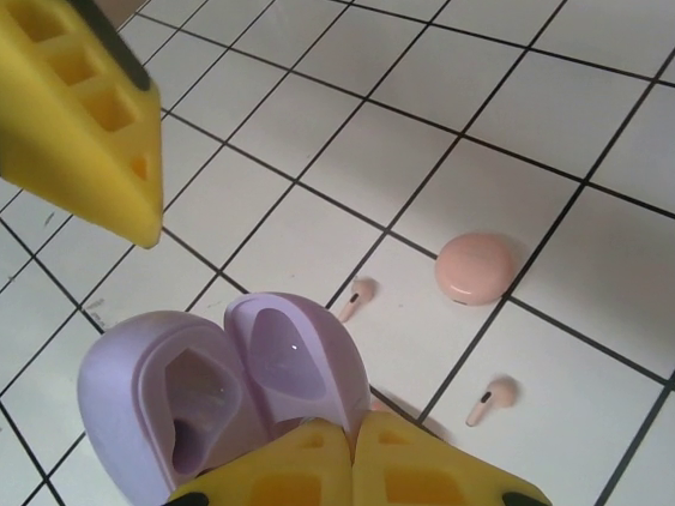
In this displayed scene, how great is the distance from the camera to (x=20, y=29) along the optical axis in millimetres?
103

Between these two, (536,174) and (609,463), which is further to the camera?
(536,174)

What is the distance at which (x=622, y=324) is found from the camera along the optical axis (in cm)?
27.5

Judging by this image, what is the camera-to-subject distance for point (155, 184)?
0.368 feet

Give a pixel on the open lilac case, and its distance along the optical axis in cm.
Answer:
[175,395], 7.8 cm

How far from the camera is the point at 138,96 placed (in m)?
0.116

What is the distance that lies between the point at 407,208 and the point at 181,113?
11.16 inches

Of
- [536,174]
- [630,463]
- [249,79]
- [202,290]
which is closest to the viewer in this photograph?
[630,463]

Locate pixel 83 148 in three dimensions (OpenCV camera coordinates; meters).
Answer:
(-0.057, -0.023, 0.106)

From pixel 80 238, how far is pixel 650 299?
477 millimetres

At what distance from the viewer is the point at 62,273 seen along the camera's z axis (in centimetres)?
44.7

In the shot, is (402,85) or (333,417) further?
(402,85)

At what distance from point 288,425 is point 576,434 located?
0.760 feet

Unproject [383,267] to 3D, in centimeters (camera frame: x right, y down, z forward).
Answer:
(3.3, 1.1, 34.3)

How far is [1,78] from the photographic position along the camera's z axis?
0.104 meters

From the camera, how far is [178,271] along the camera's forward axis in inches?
15.87

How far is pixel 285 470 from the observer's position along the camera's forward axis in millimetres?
69
